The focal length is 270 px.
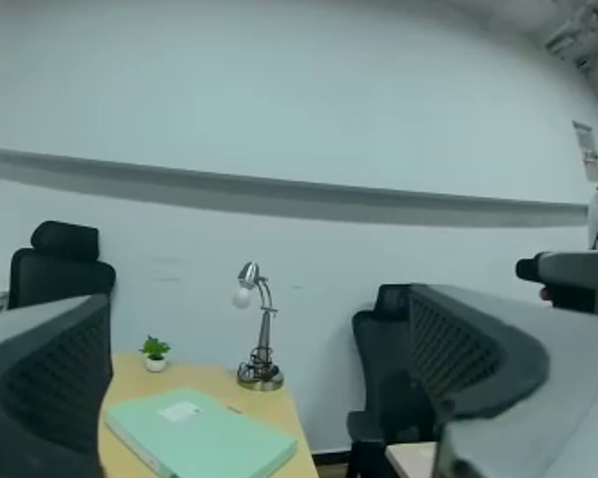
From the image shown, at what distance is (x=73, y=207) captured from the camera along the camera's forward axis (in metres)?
1.14

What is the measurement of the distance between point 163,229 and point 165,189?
0.20 m

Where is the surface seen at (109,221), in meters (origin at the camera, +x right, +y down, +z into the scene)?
(-0.939, -0.044, 1.187)

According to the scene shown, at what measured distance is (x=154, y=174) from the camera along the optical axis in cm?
123.5

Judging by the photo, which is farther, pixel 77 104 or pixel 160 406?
pixel 77 104

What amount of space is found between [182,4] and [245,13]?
408 mm

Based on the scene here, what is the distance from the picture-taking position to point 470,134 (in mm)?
1468

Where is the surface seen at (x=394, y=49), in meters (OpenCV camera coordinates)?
(0.630, -1.118, 1.394)

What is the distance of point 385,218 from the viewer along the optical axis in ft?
4.85

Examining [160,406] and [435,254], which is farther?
[435,254]

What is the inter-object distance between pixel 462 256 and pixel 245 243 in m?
1.26

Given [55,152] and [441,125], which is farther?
[441,125]

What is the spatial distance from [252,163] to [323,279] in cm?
66.6

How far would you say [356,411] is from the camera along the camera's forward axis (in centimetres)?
131.1

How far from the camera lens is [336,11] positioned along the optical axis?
1330 mm

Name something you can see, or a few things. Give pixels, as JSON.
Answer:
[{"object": "folder", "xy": [203, 449]}]

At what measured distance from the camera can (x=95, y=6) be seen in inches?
39.53

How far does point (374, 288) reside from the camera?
4.773ft
